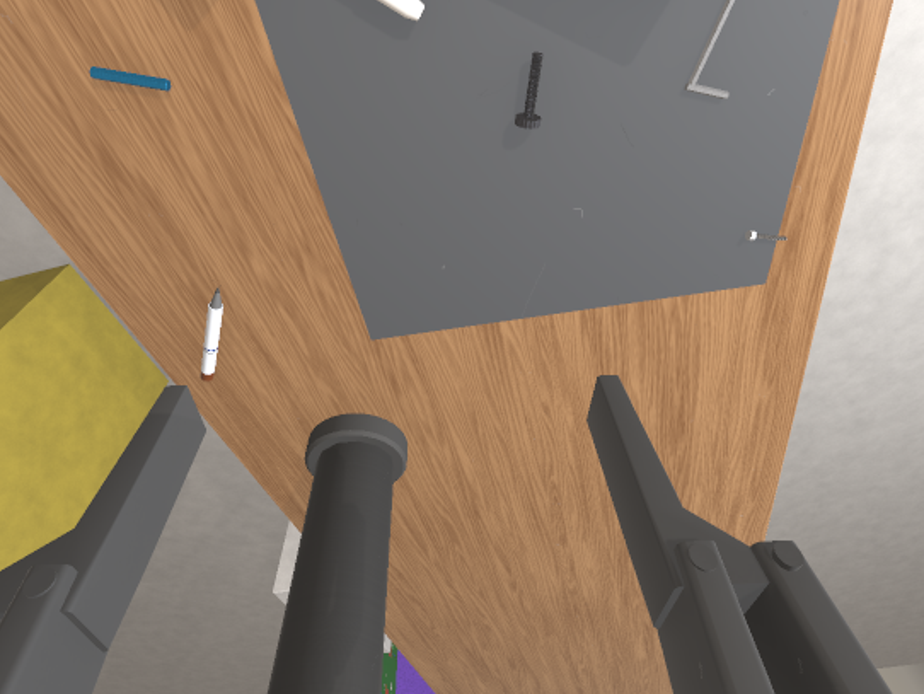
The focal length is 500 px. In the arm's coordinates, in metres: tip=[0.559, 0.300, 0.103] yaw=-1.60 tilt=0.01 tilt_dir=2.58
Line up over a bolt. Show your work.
Bolt: pixel (529, 115)
Spot straight below the gripper: (416, 132)
Offset right in the picture ≈ 0.064 m
Offset up in the picture ≈ 0.013 m
Picture right, in the arm's axes = (cos(yaw), sin(yaw)) = (cos(-1.60), sin(-1.60)) = (-0.029, -1.000)
Picture up, in the arm's axes = (-sin(yaw), cos(yaw)) = (1.000, -0.029)
Move = offset right × picture right + offset up × picture up = 0.064 × (-0.029, -1.000) + 0.013 × (1.000, -0.029) = (0.011, -0.064) m
Target = tip + move = (0.559, 0.300) + (0.011, -0.064) = (0.570, 0.236) m
Distance to move = √(0.011² + (-0.064)²) = 0.065 m
Lined up before moving (within 0.02 m)? 0.065 ≥ 0.02, so no
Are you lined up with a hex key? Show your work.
Hex key: pixel (715, 33)
Spot straight below the gripper: (416, 132)
Offset right in the picture ≈ 0.159 m
Offset up in the picture ≈ 0.054 m
Picture right, in the arm's axes = (cos(yaw), sin(yaw)) = (cos(-1.60), sin(-1.60)) = (-0.029, -1.000)
Picture up, in the arm's axes = (-sin(yaw), cos(yaw)) = (1.000, -0.029)
Move = offset right × picture right + offset up × picture up = 0.159 × (-0.029, -1.000) + 0.054 × (1.000, -0.029) = (0.049, -0.161) m
Target = tip + move = (0.559, 0.300) + (0.049, -0.161) = (0.608, 0.139) m
Distance to move = √(0.049² + (-0.161)²) = 0.168 m
Lined up (within 0.02 m)? 0.168 ≥ 0.02, so no
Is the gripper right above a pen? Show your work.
Pen: pixel (212, 336)
Spot straight below the gripper: (416, 132)
Offset right in the picture ≈ -0.153 m
Offset up in the picture ≈ -0.147 m
Picture right, in the arm's axes = (cos(yaw), sin(yaw)) = (cos(-1.60), sin(-1.60)) = (-0.029, -1.000)
Picture up, in the arm's axes = (-sin(yaw), cos(yaw)) = (1.000, -0.029)
Move = offset right × picture right + offset up × picture up = -0.153 × (-0.029, -1.000) + (-0.147) × (1.000, -0.029) = (-0.143, 0.157) m
Target = tip + move = (0.559, 0.300) + (-0.143, 0.157) = (0.416, 0.457) m
Distance to move = √((-0.143)² + 0.157²) = 0.212 m
Lined up (within 0.02 m)? 0.212 ≥ 0.02, so no
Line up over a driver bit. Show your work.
Driver bit: pixel (130, 79)
Spot straight below the gripper: (416, 132)
Offset right in the picture ≈ -0.149 m
Offset up in the picture ≈ 0.031 m
Picture right, in the arm's axes = (cos(yaw), sin(yaw)) = (cos(-1.60), sin(-1.60)) = (-0.029, -1.000)
Picture up, in the arm's axes = (-sin(yaw), cos(yaw)) = (1.000, -0.029)
Move = offset right × picture right + offset up × picture up = -0.149 × (-0.029, -1.000) + 0.031 × (1.000, -0.029) = (0.035, 0.148) m
Target = tip + move = (0.559, 0.300) + (0.035, 0.148) = (0.594, 0.448) m
Distance to move = √(0.035² + 0.148²) = 0.152 m
Lined up before moving (within 0.02 m)? 0.152 ≥ 0.02, so no
